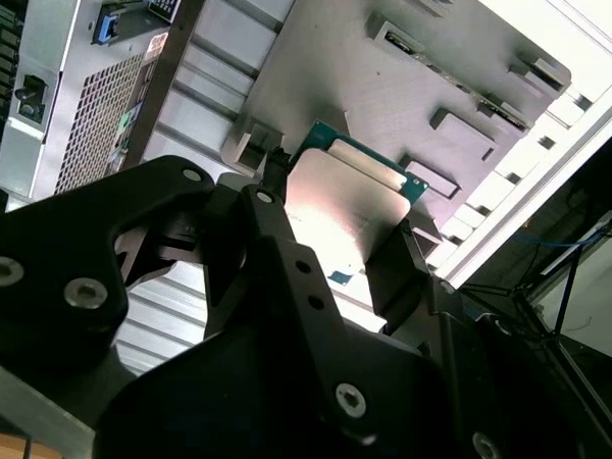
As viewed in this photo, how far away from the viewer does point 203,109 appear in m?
0.336

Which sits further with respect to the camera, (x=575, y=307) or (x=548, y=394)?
(x=575, y=307)

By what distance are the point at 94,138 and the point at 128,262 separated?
18.5cm

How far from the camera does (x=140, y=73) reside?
27.2cm

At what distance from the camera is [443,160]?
0.355m

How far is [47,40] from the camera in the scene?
0.154 metres

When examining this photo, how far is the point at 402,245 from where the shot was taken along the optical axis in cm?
14.1

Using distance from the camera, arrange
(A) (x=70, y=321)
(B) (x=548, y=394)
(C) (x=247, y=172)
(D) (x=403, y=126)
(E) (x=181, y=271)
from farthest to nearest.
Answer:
(E) (x=181, y=271), (C) (x=247, y=172), (D) (x=403, y=126), (B) (x=548, y=394), (A) (x=70, y=321)

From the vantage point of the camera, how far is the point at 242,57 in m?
0.315

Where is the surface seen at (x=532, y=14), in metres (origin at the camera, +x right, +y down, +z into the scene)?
(0.167, -0.158, 0.298)

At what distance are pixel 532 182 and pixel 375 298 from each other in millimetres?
306

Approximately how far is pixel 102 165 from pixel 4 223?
0.248 metres

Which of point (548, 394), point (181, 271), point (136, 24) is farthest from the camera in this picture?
point (181, 271)

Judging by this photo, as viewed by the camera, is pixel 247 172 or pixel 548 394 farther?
pixel 247 172

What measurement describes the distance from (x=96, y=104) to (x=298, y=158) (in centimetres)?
14.5

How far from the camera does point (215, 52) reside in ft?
1.029

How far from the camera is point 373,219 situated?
14.8cm

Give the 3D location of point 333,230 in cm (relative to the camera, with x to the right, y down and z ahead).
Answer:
(1.0, 0.0, 14.7)

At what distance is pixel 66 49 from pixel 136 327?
378 mm

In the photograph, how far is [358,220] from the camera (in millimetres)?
147

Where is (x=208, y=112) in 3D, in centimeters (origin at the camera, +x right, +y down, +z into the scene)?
(-8.2, -9.8, 33.7)

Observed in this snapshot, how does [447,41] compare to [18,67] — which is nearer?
[18,67]

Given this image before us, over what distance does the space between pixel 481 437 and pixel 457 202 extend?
13.11 inches
